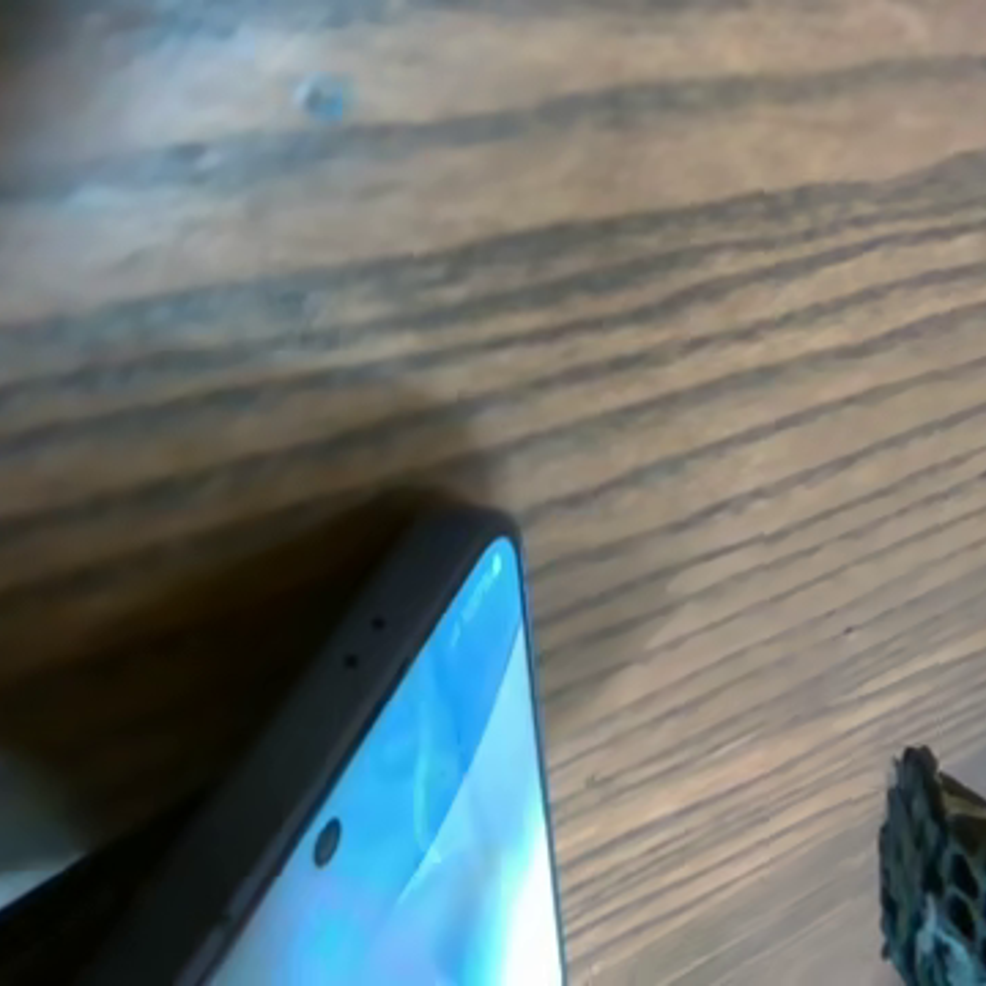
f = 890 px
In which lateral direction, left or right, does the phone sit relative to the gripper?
left

